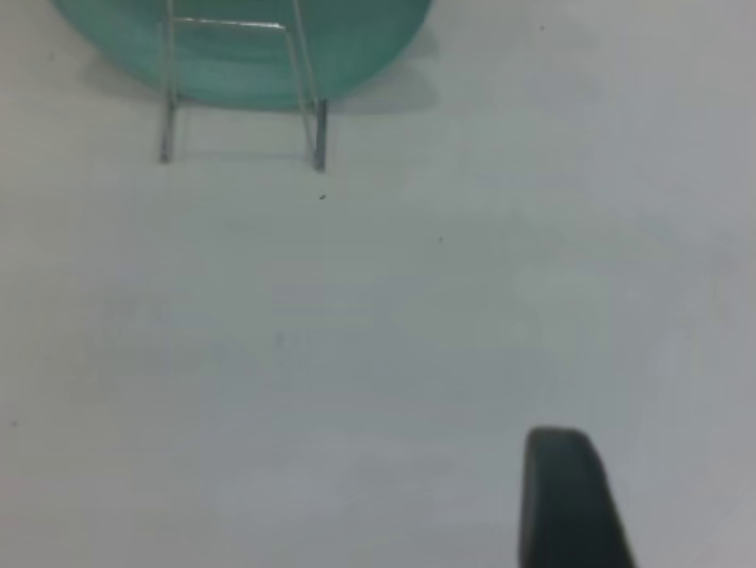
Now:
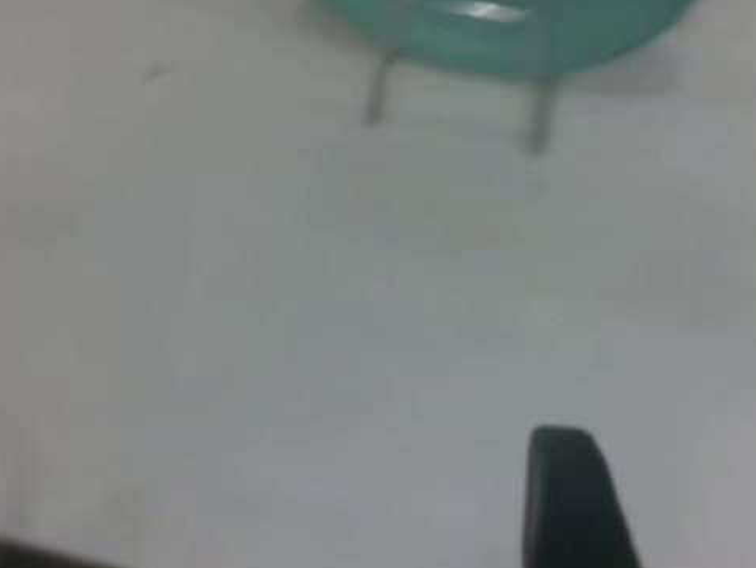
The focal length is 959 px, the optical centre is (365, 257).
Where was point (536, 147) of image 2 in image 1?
[319, 167]
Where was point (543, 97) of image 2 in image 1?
[319, 120]
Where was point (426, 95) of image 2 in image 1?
[211, 133]
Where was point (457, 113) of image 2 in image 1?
[243, 144]
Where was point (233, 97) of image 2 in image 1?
[22, 157]
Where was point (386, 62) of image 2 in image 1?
[169, 107]
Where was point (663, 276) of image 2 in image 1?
[447, 256]
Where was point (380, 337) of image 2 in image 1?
[194, 350]
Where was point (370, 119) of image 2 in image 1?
[159, 161]
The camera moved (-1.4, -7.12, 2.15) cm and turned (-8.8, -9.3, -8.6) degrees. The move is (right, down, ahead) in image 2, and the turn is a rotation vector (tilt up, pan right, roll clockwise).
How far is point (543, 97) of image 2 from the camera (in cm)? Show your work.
Same point in image 1: (319, 120)
Lens distortion: small
Without the rotation = (319, 120) rotated by (8.8, 9.3, 8.6) degrees = (509, -30)
Disparity in y = -30 - 97 = -127 px
Pixels from centre = -30 - 257 = -287 px
Depth = (focal length · move down - pixels from centre · move ahead) / disparity = (959 · (-7.12) - (-287) · 2.15) / (-127) = (-6828.08 - (-617.05)) / (-127) = -6211.03 / (-127) = 48.9 cm
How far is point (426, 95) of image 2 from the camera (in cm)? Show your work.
Same point in image 1: (211, 133)
Lens distortion: small
Without the rotation = (211, 133) rotated by (8.8, 9.3, 8.6) degrees = (397, -29)
Disparity in y = -29 - 95 = -124 px
Pixels from centre = -29 - 257 = -286 px
Depth = (focal length · move down - pixels from centre · move ahead) / disparity = (959 · (-7.12) - (-286) · 2.15) / (-124) = (-6828.08 - (-614.9)) / (-124) = -6213.18 / (-124) = 50.1 cm
